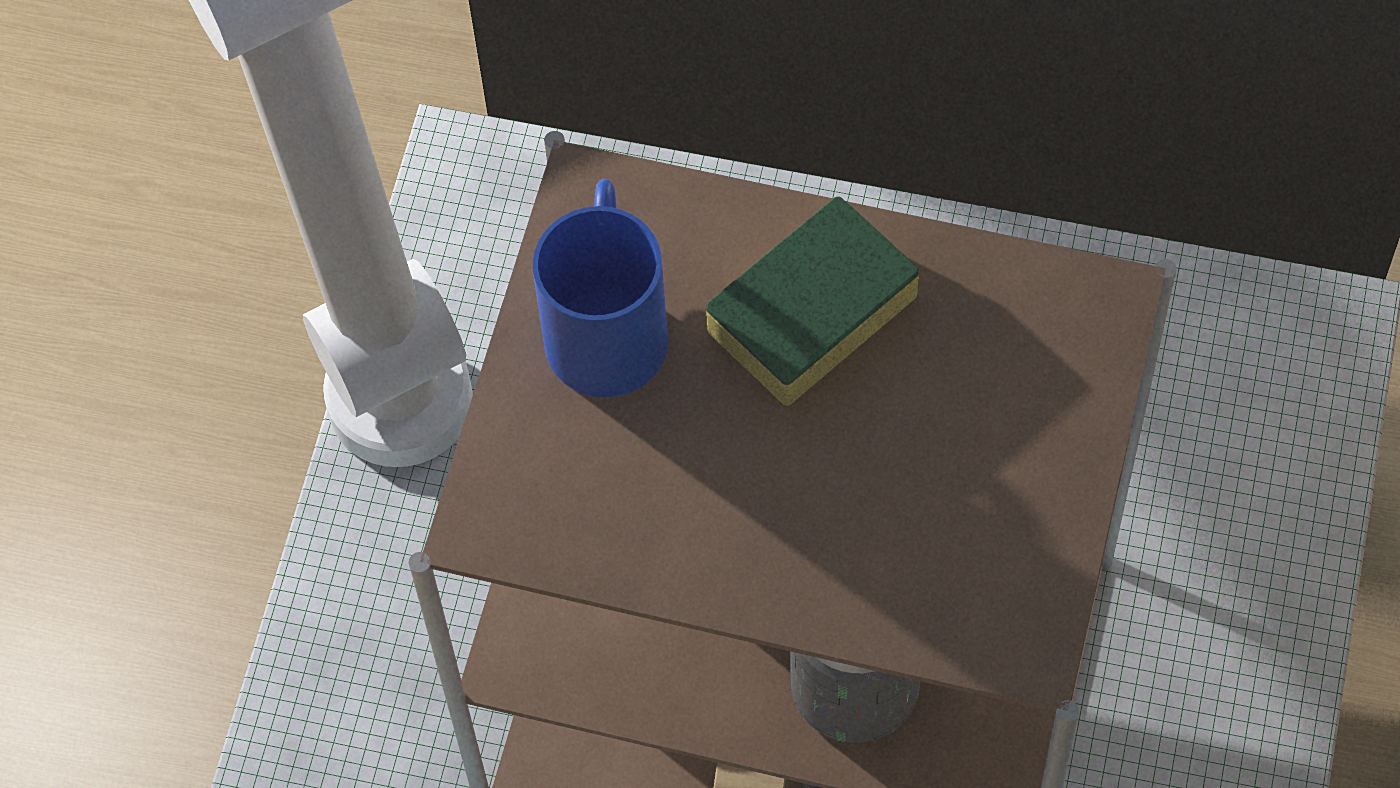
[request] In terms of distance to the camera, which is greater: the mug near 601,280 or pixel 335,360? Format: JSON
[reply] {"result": "pixel 335,360"}
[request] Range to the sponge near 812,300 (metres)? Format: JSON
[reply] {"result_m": 1.9}
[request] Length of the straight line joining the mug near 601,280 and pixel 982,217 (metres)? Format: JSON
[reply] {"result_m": 0.6}
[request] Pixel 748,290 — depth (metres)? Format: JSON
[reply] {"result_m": 1.9}
